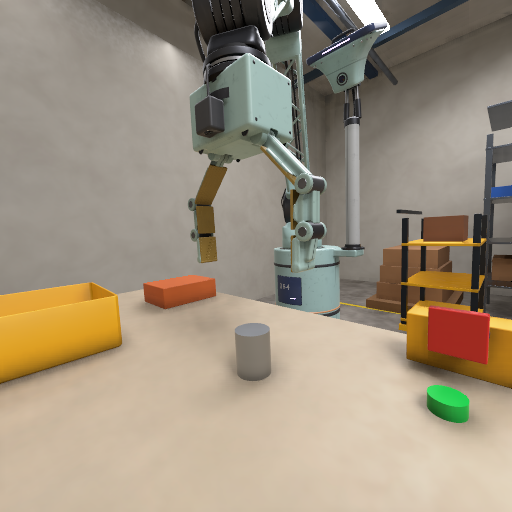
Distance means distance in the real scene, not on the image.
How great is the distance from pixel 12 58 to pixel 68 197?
1086mm

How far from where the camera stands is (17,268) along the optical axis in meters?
2.072

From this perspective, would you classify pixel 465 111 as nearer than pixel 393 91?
Yes

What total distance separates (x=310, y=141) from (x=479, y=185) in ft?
9.222

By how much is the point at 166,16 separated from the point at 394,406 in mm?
4014

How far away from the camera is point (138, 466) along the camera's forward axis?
0.234 meters

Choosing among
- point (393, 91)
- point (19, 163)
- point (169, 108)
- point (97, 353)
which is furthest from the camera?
point (393, 91)

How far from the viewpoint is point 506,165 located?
356.4 centimetres

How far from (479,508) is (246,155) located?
417mm

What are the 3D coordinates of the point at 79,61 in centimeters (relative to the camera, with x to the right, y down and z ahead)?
(-159.4, -175.6, 231.3)

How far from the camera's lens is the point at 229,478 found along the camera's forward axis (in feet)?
0.718

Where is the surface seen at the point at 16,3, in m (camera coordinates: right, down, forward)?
(-1.879, -1.981, 2.010)

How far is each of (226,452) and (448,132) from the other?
17.157ft

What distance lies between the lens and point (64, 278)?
229.5cm

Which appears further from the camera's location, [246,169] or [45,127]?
[246,169]

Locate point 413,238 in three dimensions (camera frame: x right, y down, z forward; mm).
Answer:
(2732, -304, 4443)

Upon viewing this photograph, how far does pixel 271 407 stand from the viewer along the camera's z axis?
0.999ft

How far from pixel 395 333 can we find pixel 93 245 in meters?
2.680

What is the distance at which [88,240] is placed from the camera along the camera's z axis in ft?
7.923

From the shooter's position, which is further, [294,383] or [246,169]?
[246,169]

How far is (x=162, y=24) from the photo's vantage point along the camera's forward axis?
9.313ft

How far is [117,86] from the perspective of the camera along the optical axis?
254.1 cm

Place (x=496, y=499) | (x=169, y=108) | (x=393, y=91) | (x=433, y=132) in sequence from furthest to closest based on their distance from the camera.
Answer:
1. (x=393, y=91)
2. (x=433, y=132)
3. (x=169, y=108)
4. (x=496, y=499)
